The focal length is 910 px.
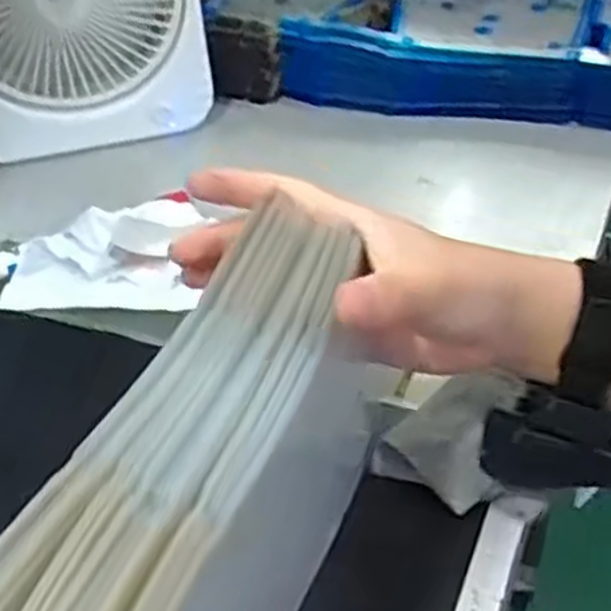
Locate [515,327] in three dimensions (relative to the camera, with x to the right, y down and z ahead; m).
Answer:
(0.093, 0.010, 0.399)

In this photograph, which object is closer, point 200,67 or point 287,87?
point 200,67

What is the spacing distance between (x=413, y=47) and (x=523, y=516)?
442 mm

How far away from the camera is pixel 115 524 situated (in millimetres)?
287

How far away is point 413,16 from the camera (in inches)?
30.15

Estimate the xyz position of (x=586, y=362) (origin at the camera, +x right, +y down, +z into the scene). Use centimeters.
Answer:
(13.1, 2.7, 41.8)

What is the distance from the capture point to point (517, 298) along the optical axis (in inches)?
15.74

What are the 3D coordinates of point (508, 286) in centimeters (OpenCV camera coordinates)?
(9.1, -0.9, 40.2)

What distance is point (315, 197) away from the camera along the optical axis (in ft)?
1.362

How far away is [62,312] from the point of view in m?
0.574

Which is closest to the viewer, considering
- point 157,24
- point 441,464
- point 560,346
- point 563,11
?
point 560,346

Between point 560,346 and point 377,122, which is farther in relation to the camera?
point 377,122

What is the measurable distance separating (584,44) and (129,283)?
42.9 centimetres

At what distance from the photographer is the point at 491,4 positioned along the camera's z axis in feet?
2.542

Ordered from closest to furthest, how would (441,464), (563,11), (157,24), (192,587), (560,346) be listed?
(192,587) → (560,346) → (441,464) → (157,24) → (563,11)

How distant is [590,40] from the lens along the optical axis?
0.748 m

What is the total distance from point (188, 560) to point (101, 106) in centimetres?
50.7

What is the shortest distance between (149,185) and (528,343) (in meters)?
0.417

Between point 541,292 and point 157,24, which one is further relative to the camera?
point 157,24

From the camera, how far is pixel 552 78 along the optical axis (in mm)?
712

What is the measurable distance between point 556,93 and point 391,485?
1.316 feet

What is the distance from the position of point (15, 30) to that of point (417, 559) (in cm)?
47.9

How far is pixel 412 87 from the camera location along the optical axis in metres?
0.743
